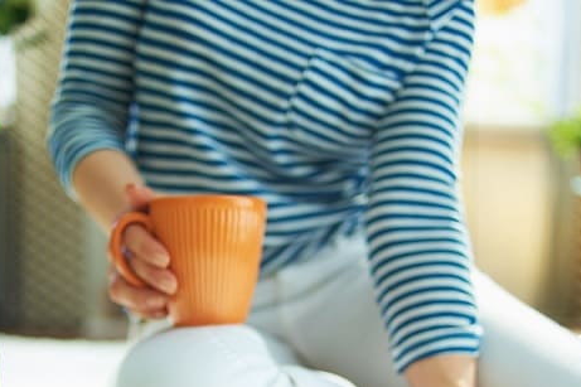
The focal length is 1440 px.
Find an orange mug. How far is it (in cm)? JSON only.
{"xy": [203, 254], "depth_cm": 108.7}
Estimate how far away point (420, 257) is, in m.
1.147
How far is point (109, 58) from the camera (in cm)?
126.0
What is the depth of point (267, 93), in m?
1.241
